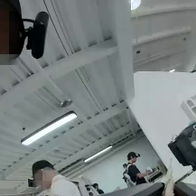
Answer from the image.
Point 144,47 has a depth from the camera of 18.5 feet.
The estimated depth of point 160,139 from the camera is 8.4 feet.
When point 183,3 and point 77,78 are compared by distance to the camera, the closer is point 77,78.
